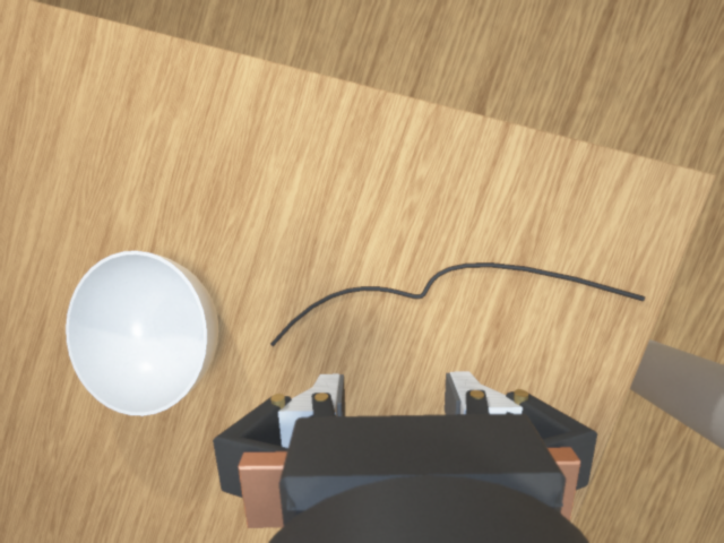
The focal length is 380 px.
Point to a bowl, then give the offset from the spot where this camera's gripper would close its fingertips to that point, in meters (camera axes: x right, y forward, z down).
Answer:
[140, 332], offset (-0.273, 0.295, 0.023)

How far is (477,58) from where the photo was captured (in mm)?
1249

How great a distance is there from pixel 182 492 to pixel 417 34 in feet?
4.630

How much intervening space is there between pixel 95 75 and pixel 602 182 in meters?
0.583

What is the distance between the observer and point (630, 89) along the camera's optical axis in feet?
3.798

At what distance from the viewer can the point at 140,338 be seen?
17.58 inches

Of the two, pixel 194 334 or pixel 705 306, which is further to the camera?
pixel 705 306

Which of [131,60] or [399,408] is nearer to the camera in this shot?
[399,408]

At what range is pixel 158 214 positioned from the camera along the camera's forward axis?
1.480 feet

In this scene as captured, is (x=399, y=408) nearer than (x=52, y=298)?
Yes

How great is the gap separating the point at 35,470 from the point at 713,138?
170.1 cm

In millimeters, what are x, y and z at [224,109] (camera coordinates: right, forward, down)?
(-156, 432, -184)

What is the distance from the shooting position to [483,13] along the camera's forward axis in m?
1.244

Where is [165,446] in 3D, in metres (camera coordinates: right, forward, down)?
(-0.232, 0.452, 0.207)

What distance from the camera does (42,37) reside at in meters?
0.484

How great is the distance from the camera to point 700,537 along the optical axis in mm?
1129

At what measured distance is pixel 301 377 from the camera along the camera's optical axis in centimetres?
41.5

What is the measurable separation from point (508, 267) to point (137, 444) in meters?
0.472
